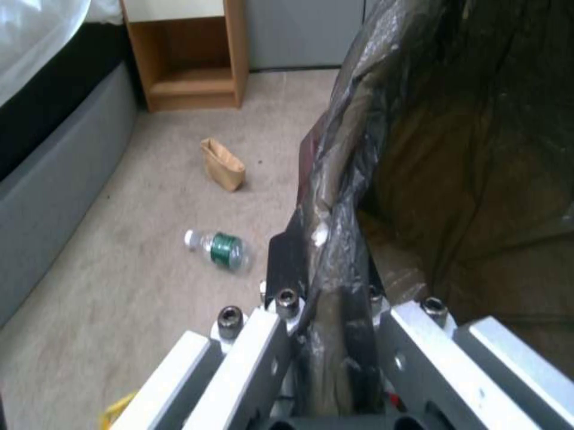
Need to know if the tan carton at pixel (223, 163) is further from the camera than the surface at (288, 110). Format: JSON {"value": false}
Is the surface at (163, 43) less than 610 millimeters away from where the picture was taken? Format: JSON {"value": false}
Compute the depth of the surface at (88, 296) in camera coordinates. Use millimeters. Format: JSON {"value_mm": 682}
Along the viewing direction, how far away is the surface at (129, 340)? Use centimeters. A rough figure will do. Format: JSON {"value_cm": 61}
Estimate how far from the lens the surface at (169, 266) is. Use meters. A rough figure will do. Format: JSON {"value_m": 0.73}
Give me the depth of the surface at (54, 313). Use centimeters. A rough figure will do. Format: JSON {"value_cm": 66}
